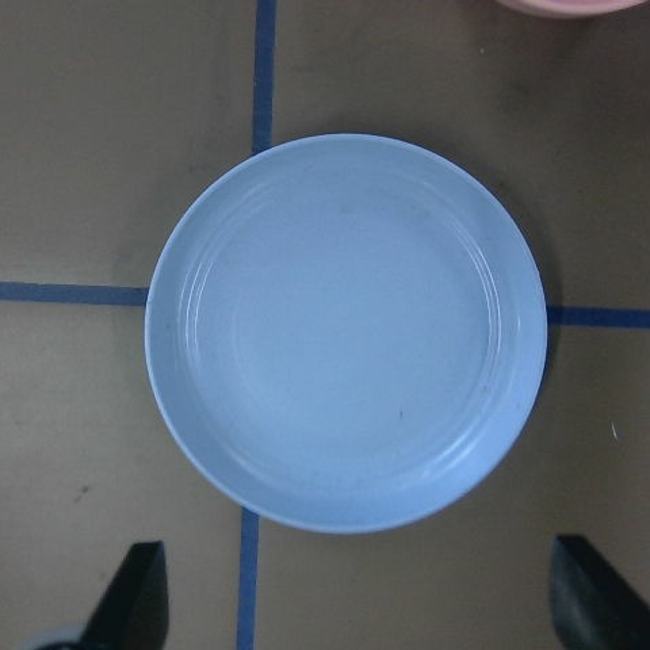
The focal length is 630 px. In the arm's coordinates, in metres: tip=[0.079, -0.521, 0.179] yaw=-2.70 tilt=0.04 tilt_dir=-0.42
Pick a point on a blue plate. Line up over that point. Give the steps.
Blue plate: at (345, 317)
Spot straight below the gripper: (340, 405)
Offset right in the picture: about 0.003 m
Offset up in the picture: about 0.047 m
Picture right, in the arm's axes = (cos(yaw), sin(yaw)) = (cos(-2.70), sin(-2.70)) = (-0.904, -0.427)
Picture up, in the arm's axes = (-sin(yaw), cos(yaw)) = (0.427, -0.904)
Move = offset right * picture right + offset up * picture up = 0.003 * (-0.904, -0.427) + 0.047 * (0.427, -0.904) = (0.017, -0.044) m
New position = tip + move = (0.079, -0.521) + (0.017, -0.044) = (0.096, -0.565) m
Distance to move = sqrt(0.017^2 + (-0.044)^2) = 0.047 m
Lined up before moving (within 0.02 m)? 0.047 >= 0.02, so no
